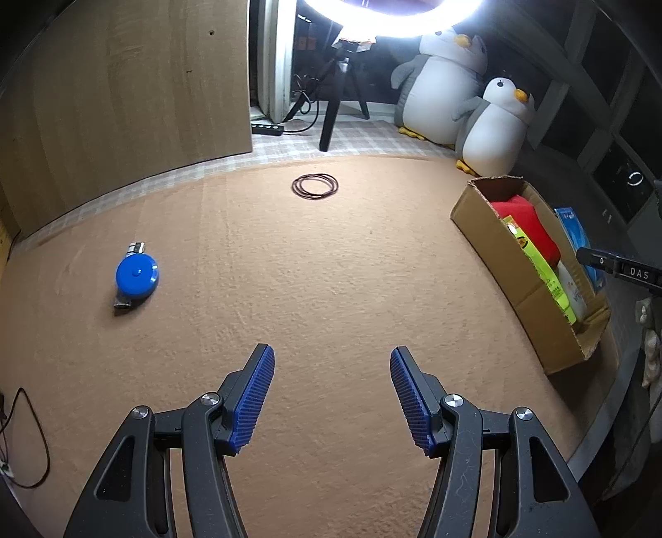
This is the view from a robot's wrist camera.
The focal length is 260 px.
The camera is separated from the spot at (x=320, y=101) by 43.4 cm.
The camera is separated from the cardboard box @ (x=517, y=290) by 23.6 cm.
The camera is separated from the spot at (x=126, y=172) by 27.7 cm.
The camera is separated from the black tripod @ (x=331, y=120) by 33.9 cm.
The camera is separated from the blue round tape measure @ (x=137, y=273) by 19.9 cm.
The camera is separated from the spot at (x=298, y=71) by 33.6 cm.
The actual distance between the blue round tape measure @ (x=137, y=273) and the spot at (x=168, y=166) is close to 21.1 cm.
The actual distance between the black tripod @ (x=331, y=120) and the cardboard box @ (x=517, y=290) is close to 35.2 cm.
